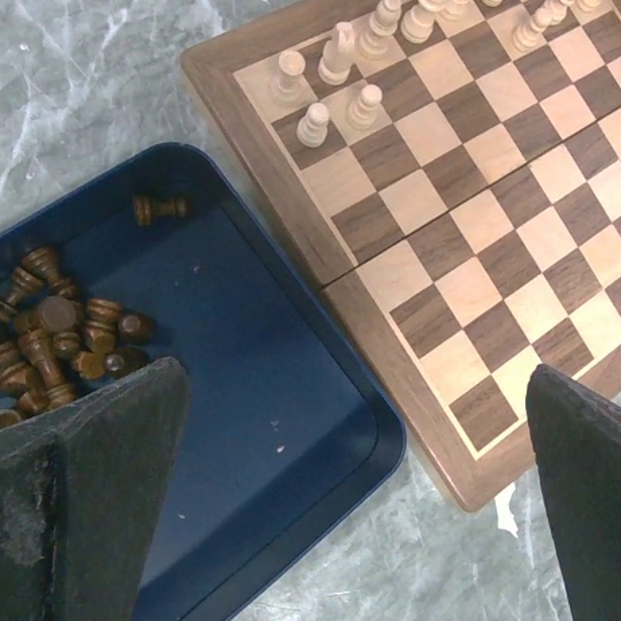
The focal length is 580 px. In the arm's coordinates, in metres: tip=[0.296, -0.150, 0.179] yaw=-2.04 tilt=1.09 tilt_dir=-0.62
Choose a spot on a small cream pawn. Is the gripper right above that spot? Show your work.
Small cream pawn: at (314, 123)
Where the gripper would land: (280, 390)
Offset right in the image ≈ 0.006 m
Offset up in the image ≈ 0.130 m
Image right, in the arm's axes = (cos(yaw), sin(yaw)) = (cos(-2.04), sin(-2.04)) = (-0.452, -0.892)
Image up, in the arm's axes = (-sin(yaw), cos(yaw)) = (0.892, -0.452)
Move = offset right * image right + offset up * image up = 0.006 * (-0.452, -0.892) + 0.130 * (0.892, -0.452) = (0.113, -0.064) m
Goal = tip + move = (0.296, -0.150) + (0.113, -0.064) = (0.409, -0.214) m
Distance to move = sqrt(0.113^2 + (-0.064)^2) = 0.130 m
Lined up (within 0.02 m)? 0.130 >= 0.02, so no
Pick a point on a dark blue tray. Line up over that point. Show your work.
Dark blue tray: at (290, 449)
Where the gripper would land: (280, 390)
Offset right in the image ≈ 0.006 m
Offset up in the image ≈ -0.030 m
Image right, in the arm's axes = (cos(yaw), sin(yaw)) = (cos(-2.04), sin(-2.04)) = (-0.452, -0.892)
Image up, in the arm's axes = (-sin(yaw), cos(yaw)) = (0.892, -0.452)
Move = offset right * image right + offset up * image up = 0.006 * (-0.452, -0.892) + (-0.030) * (0.892, -0.452) = (-0.029, 0.008) m
Goal = tip + move = (0.296, -0.150) + (-0.029, 0.008) = (0.267, -0.142) m
Distance to move = sqrt((-0.029)^2 + 0.008^2) = 0.030 m
Lined up before moving (within 0.02 m)? 0.030 >= 0.02, so no
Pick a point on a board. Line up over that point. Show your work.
Board: at (528, 229)
Where the gripper would land: (280, 390)
Offset right in the image ≈ 0.138 m
Offset up in the image ≈ 0.095 m
Image right, in the arm's axes = (cos(yaw), sin(yaw)) = (cos(-2.04), sin(-2.04)) = (-0.452, -0.892)
Image up, in the arm's axes = (-sin(yaw), cos(yaw)) = (0.892, -0.452)
Move = offset right * image right + offset up * image up = 0.138 * (-0.452, -0.892) + 0.095 * (0.892, -0.452) = (0.022, -0.166) m
Goal = tip + move = (0.296, -0.150) + (0.022, -0.166) = (0.318, -0.316) m
Distance to move = sqrt(0.022^2 + (-0.166)^2) = 0.167 m
Lined up before moving (within 0.02 m)? 0.167 >= 0.02, so no
